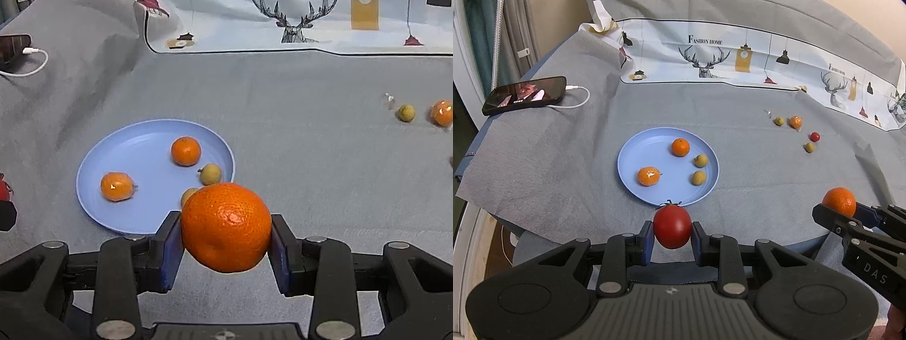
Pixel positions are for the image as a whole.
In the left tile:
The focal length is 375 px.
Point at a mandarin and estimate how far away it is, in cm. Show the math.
Pixel: (226, 227)
Edges: (180, 227), (271, 227)
Size in the image = 271 - 180 = 91 px
Real size ≈ 3.1 cm
Distance = focal length * real size / size in the image = 375 * 3.1 / 91 = 12.8 cm
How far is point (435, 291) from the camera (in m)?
0.07
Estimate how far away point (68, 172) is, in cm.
46.7
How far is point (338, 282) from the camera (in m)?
0.07
